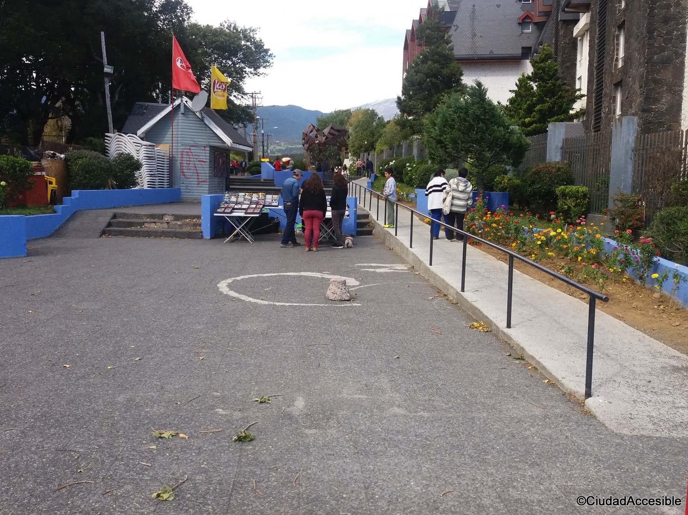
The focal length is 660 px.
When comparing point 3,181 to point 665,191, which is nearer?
point 665,191

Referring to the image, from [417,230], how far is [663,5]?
1220 centimetres

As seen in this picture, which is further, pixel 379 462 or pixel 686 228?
pixel 686 228

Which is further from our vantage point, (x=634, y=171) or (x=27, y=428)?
(x=634, y=171)

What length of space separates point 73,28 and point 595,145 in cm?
2457

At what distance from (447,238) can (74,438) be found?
12025mm

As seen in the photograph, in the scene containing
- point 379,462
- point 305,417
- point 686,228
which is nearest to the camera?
point 379,462

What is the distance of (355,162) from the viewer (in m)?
62.6

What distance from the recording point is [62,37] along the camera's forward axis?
97.5ft

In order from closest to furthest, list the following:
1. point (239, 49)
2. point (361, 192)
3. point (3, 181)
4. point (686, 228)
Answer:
point (686, 228)
point (3, 181)
point (361, 192)
point (239, 49)

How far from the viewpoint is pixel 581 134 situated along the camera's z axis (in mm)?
20607

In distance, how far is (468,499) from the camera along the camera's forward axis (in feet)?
12.2

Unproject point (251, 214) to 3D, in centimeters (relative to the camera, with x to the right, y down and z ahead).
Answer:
(-231, -107, 1646)

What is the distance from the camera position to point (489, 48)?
164 feet

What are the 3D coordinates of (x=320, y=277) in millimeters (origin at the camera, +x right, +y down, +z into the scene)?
(-414, 340, 11515)

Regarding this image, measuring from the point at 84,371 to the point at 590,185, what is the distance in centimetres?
1374

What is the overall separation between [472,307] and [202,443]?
4997mm

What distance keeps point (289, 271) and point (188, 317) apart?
410 cm

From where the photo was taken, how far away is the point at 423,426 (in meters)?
4.81

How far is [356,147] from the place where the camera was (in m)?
67.6

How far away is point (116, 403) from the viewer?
509 centimetres

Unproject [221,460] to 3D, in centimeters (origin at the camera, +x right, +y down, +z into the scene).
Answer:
(-76, 127, 413)

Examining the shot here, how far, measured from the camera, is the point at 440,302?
31.3ft
